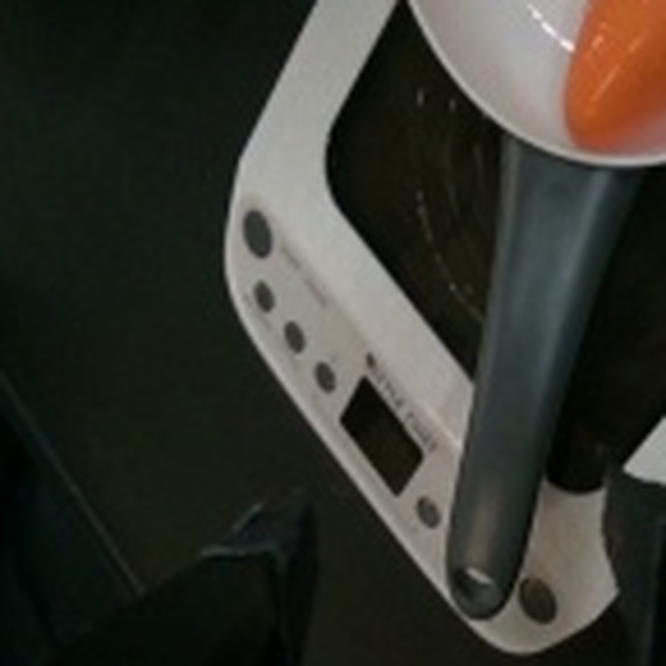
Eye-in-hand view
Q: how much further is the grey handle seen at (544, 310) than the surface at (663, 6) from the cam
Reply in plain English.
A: From the camera, the grey handle seen at (544, 310) is more distant than the surface at (663, 6) by 2.5 cm.
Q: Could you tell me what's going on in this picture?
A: A pan with a white inside and a grey handle, holding something shiny and orange, sits over a white-framed portable cooktop with buttons and a small screen, on a dark surface.
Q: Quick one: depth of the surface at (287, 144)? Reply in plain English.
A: The distance between the lens and the surface at (287, 144) is 24.5 cm.
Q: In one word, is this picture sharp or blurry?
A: Blurry
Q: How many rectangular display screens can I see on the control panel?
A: There is one rectangular display screen.
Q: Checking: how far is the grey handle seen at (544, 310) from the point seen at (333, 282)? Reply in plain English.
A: A string stretched from the grey handle seen at (544, 310) to the point seen at (333, 282) would measure 8.4 cm.
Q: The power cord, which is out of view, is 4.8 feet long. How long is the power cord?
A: The power cord is 4.8 feet long.
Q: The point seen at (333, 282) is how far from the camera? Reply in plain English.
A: The depth of the point seen at (333, 282) is 24.2 cm.
